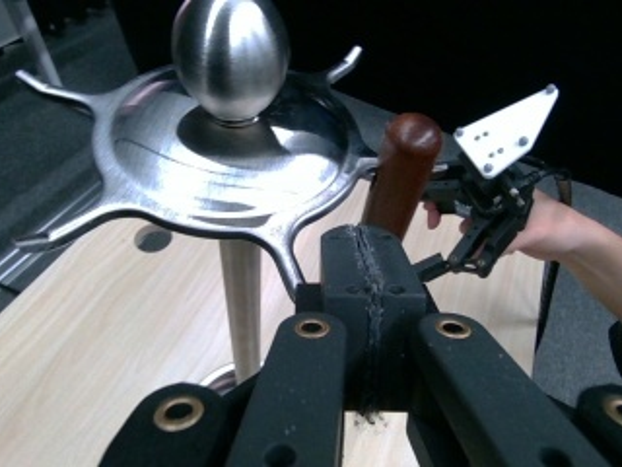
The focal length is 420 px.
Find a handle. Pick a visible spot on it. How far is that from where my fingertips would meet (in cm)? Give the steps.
Where the fingertips would meet: at (354, 261), depth ≈ 11.4 cm
Handle: at (411, 143), depth ≈ 12.8 cm
Ahead = object depth − fingertip depth = 12.8 − 11.4 = 1.4 cm
Right of the fingertips ≈ 1.8 cm
Down from the fingertips ≈ -3.5 cm
Distance = √(ahead² + right² + down²) = √(1.4² + 1.8² + (-3.5)²) = 4.2 cm
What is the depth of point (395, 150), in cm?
13.1
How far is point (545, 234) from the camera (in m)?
0.375
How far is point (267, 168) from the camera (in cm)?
12.3
